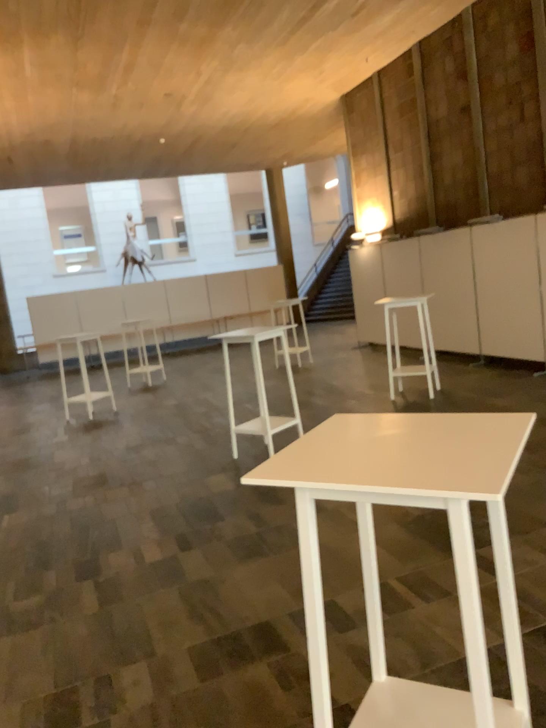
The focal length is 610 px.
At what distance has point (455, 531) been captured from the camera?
1.33 meters

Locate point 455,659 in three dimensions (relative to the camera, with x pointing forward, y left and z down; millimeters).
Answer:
(2504, -750, 1242)

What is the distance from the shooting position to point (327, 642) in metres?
2.55

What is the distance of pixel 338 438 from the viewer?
1661 mm

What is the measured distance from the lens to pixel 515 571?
9.62 ft

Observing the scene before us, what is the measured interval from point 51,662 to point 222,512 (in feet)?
5.53

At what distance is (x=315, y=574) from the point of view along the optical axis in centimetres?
150

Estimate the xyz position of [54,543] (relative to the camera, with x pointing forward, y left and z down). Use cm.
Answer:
(425, 151, 130)

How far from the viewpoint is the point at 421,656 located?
8.25 feet

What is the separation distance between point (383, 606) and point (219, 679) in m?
0.83

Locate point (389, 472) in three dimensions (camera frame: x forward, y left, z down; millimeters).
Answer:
(1384, -267, 262)

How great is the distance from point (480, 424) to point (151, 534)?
3.07 metres

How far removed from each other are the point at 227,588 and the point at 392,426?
6.59 feet

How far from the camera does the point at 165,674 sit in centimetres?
266

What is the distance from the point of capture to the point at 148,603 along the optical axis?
326cm

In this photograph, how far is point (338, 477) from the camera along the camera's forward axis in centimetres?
137
